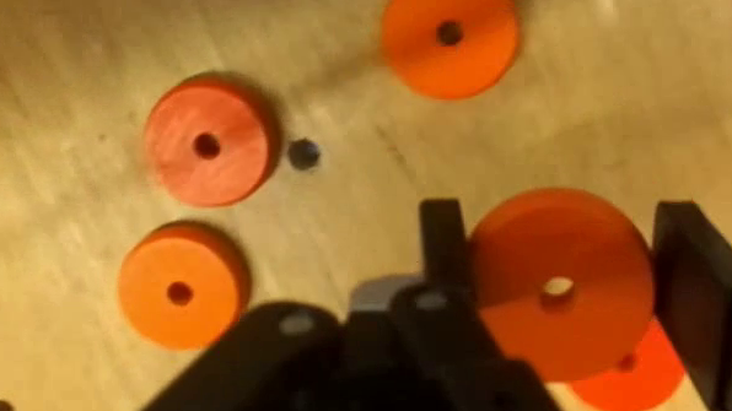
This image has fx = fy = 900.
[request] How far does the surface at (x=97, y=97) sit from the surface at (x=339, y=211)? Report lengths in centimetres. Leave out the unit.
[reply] 7.8
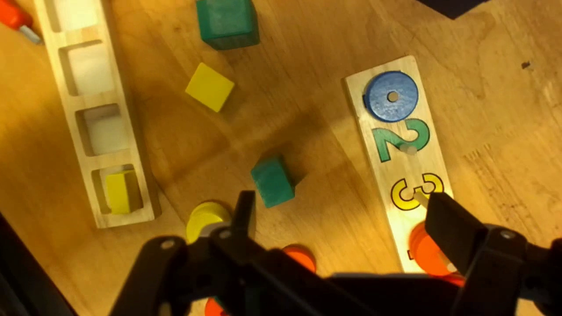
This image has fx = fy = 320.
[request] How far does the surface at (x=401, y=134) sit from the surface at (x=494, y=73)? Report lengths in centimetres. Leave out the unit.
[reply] 8.7
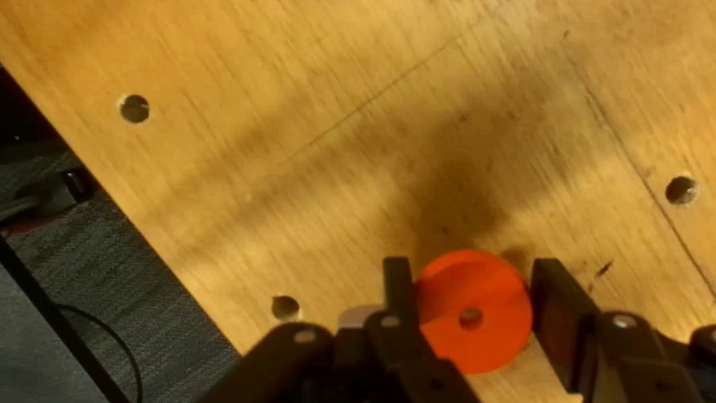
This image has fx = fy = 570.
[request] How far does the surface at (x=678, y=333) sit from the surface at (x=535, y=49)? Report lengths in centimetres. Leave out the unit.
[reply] 10.7
